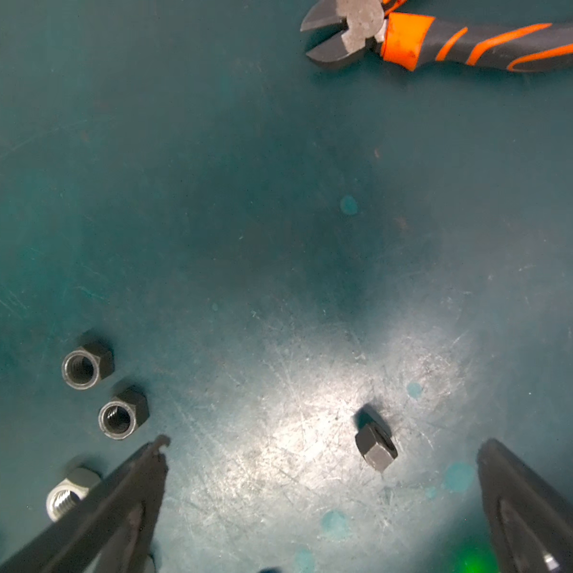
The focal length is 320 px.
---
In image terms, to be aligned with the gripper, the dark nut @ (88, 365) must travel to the right.
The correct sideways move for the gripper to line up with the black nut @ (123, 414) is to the left.
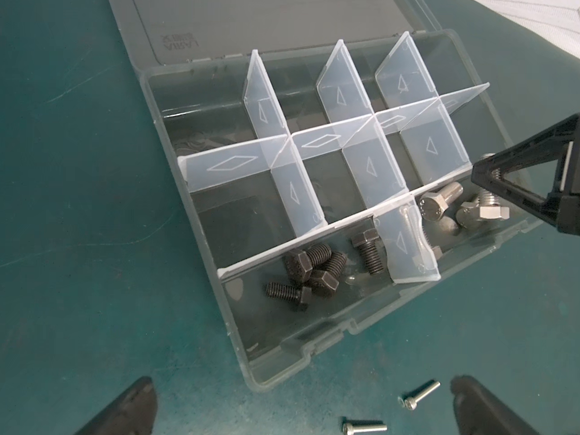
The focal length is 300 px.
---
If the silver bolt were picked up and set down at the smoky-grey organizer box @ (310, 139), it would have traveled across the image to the left.
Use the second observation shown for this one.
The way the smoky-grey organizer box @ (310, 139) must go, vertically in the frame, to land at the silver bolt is down.
